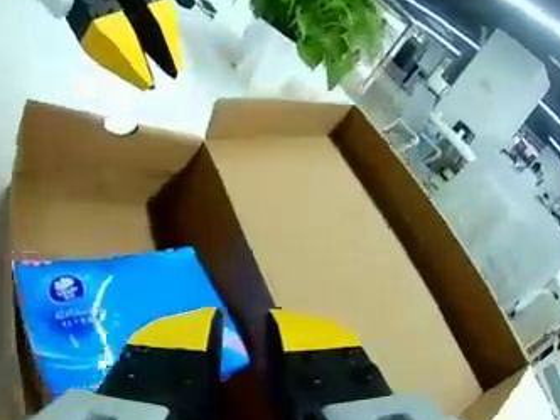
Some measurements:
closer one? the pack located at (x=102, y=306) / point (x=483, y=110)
Closer: the pack located at (x=102, y=306)
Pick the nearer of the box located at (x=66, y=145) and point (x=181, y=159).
The box located at (x=66, y=145), by the look of it.
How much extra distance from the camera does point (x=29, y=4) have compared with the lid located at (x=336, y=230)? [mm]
Around 124 millimeters, I think.
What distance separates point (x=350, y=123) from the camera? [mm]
The camera is 320 millimeters from point (x=350, y=123).
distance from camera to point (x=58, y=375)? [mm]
It's about 127 millimeters away.
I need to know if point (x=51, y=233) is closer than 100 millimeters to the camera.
No
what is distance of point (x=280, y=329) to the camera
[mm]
About 101 millimeters from the camera.
